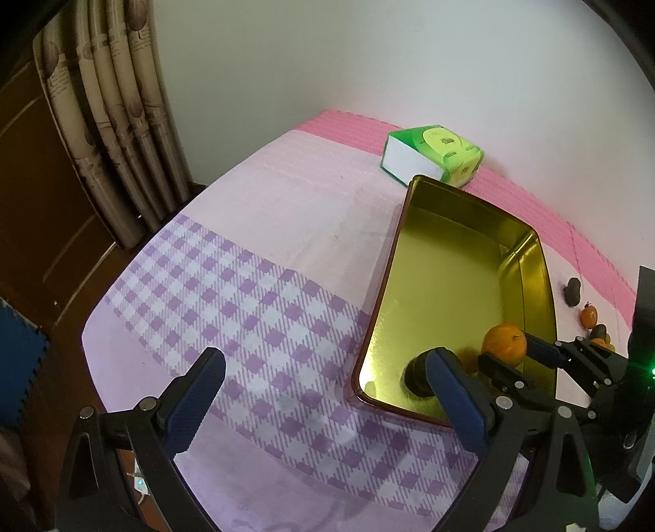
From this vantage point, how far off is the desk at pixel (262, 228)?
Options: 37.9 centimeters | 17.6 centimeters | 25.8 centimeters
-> 25.8 centimeters
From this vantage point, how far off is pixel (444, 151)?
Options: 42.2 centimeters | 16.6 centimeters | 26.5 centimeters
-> 26.5 centimeters
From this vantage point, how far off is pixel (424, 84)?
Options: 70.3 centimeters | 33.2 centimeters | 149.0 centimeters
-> 33.2 centimeters
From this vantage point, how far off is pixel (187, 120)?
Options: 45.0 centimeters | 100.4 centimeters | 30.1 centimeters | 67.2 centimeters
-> 67.2 centimeters
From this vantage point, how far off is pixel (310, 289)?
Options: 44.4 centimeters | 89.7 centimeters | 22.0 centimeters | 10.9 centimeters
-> 22.0 centimeters
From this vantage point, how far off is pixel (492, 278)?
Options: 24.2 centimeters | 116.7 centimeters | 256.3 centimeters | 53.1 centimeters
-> 24.2 centimeters
